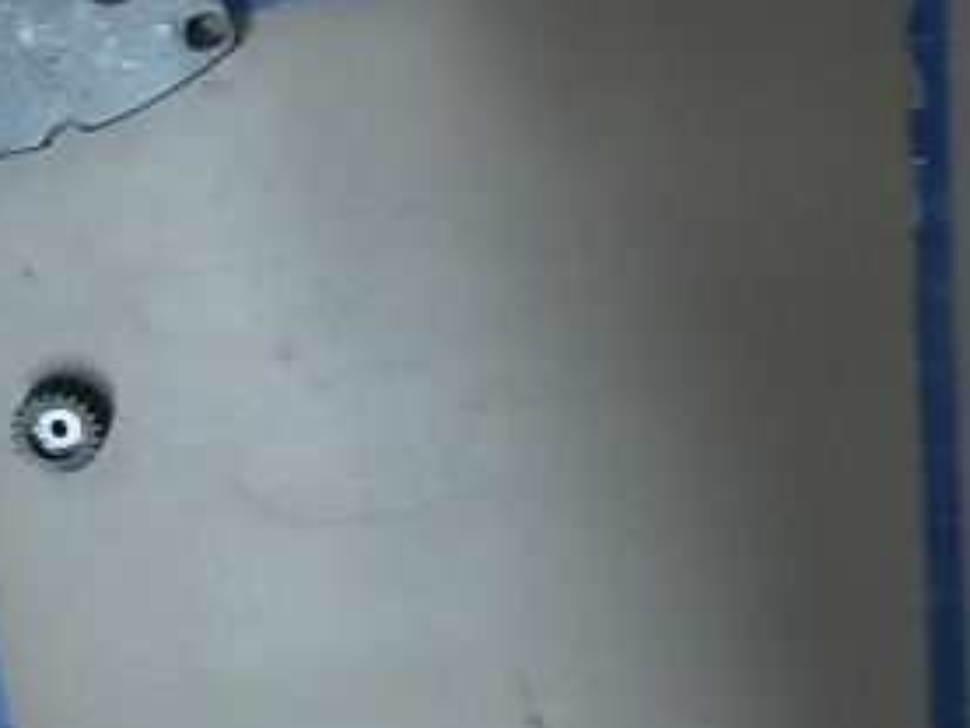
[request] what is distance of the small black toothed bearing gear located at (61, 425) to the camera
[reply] Looks like 38.7cm.
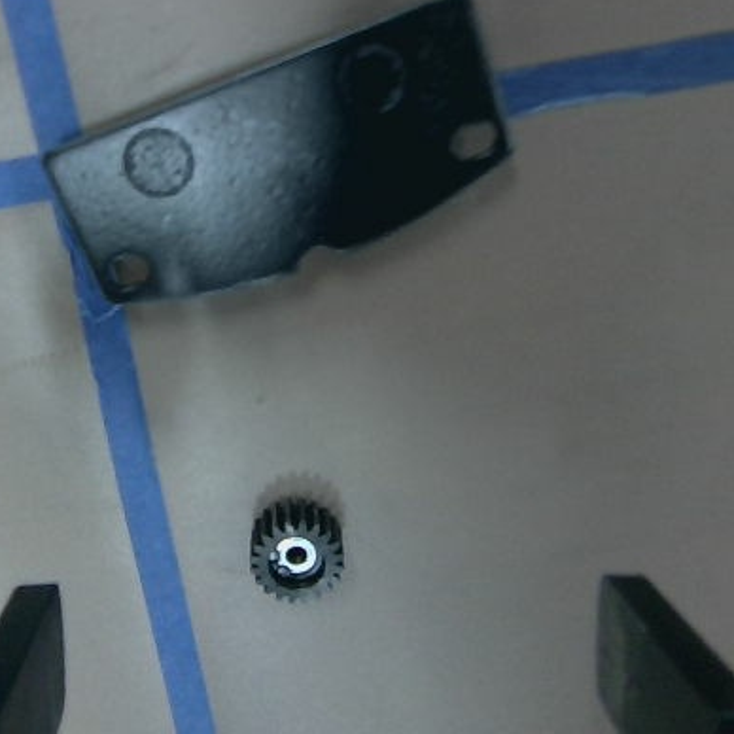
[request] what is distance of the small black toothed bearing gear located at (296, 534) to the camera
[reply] Looks like 20.1cm.
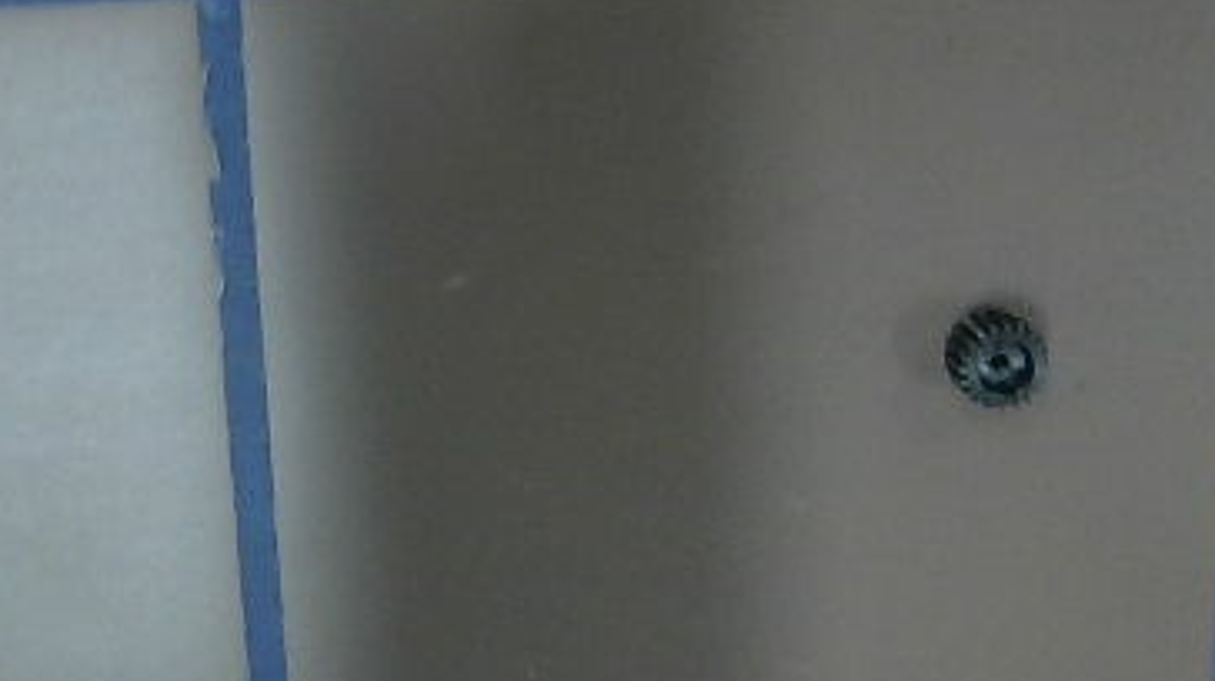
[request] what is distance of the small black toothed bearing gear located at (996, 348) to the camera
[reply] Looks like 36.3cm.
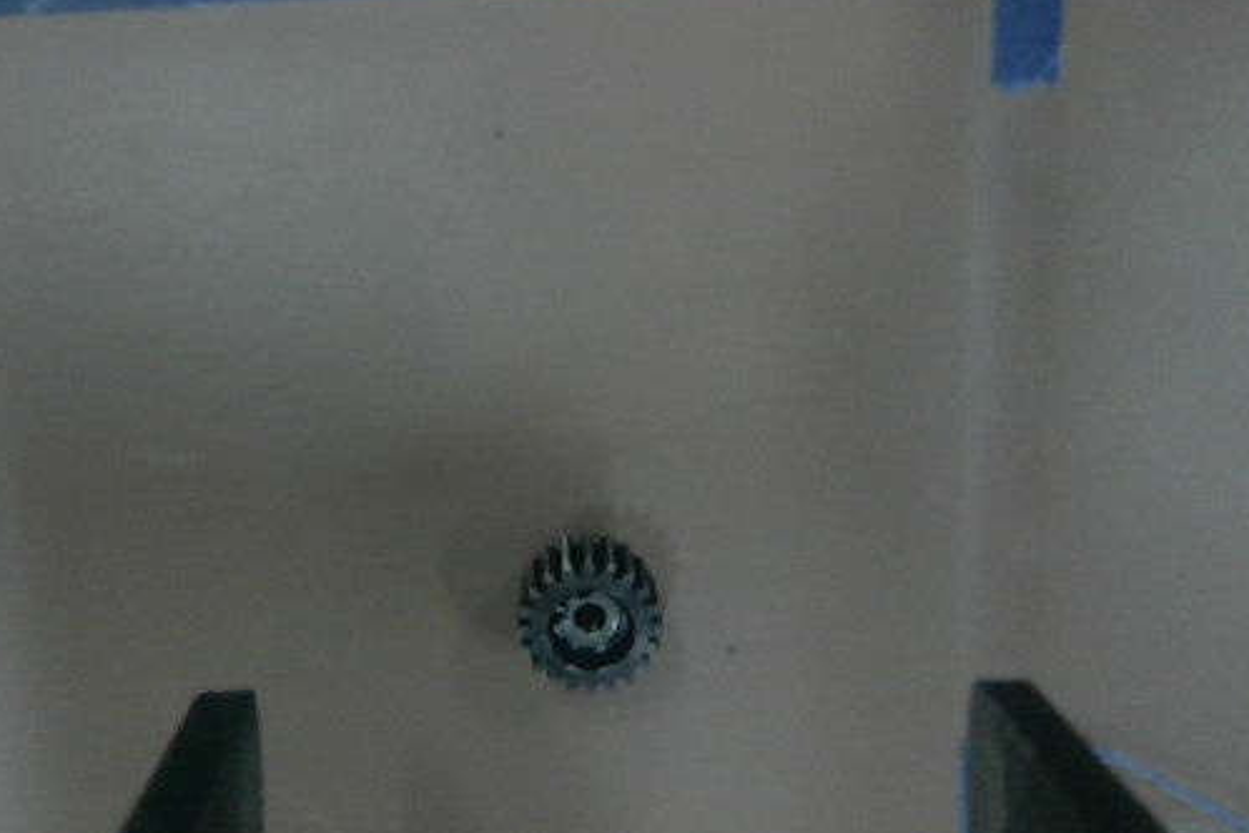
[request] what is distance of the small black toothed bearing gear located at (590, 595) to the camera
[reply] Looks like 17.8cm.
